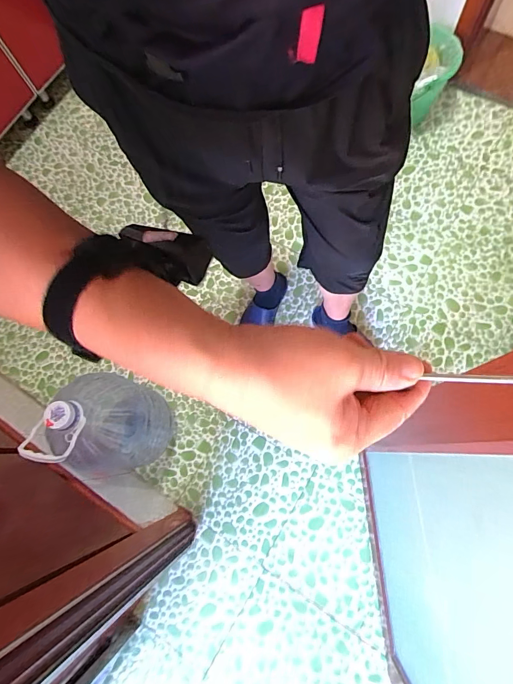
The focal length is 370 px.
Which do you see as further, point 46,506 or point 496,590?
point 46,506

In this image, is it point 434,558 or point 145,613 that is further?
point 145,613

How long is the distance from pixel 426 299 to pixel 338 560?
2.637 feet

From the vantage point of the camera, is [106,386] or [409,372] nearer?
[409,372]

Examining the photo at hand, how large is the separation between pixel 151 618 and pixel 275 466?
49.9 centimetres

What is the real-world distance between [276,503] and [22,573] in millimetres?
608

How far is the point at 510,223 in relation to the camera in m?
1.188

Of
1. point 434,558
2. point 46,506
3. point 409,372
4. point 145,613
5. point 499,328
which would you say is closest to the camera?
point 409,372

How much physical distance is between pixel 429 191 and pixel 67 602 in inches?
55.80

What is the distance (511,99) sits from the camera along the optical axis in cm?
128.5

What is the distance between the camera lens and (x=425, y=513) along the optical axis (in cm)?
59.2

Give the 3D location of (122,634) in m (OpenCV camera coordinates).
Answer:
(-0.330, 0.720, 0.912)

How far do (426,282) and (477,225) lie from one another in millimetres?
261

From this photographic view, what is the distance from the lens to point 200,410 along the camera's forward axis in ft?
3.745

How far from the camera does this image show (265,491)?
3.480 ft

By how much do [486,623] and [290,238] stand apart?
43.34 inches

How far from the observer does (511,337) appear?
1104 millimetres

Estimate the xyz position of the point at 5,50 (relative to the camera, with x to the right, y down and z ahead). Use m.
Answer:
(-0.810, -0.943, 1.197)

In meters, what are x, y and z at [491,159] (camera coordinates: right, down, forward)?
(0.795, -0.617, 1.252)

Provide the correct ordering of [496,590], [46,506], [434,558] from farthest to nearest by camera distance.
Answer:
[46,506] → [434,558] → [496,590]

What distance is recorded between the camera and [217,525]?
103.8cm

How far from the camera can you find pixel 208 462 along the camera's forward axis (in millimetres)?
1098

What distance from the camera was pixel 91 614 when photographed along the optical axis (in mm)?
509
